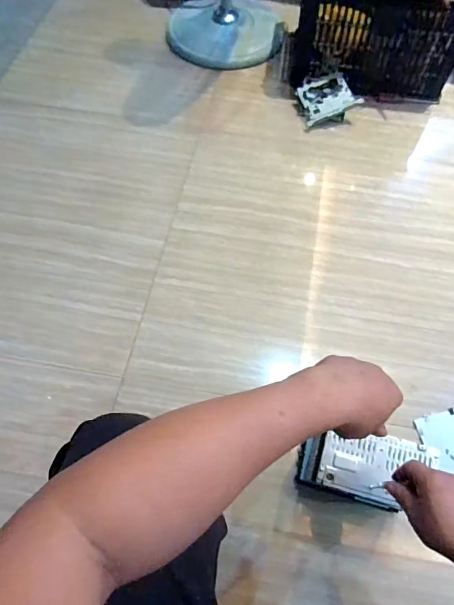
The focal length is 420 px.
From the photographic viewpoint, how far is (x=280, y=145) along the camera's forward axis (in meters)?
1.32

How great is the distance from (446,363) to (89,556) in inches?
34.60

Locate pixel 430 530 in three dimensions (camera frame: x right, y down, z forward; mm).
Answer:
(222, 249, 426)

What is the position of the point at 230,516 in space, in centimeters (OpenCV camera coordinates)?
(0.8, 41.8, 78.2)

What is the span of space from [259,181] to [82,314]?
24.67 inches

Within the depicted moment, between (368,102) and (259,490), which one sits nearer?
(259,490)

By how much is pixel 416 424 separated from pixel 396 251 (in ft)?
1.53

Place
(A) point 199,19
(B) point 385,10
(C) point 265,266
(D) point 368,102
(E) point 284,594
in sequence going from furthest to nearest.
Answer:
1. (A) point 199,19
2. (D) point 368,102
3. (B) point 385,10
4. (C) point 265,266
5. (E) point 284,594

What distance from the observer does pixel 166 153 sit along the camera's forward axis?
4.241 ft

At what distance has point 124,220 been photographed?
3.836ft

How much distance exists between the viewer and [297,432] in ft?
1.04

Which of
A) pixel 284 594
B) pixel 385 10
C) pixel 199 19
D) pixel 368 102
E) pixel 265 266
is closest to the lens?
pixel 284 594

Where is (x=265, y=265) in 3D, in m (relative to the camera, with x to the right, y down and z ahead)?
(0.102, -0.093, 1.087)

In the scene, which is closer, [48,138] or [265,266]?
[265,266]

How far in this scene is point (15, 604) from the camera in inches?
8.37

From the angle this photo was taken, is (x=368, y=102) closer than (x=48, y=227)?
No

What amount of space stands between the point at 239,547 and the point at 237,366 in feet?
1.18

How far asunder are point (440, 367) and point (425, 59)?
3.144 ft

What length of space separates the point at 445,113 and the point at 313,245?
0.75 m

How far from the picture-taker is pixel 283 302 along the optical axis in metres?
1.03

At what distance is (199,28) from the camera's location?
5.046ft

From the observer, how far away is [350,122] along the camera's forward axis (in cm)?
133.4

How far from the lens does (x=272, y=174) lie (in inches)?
49.24
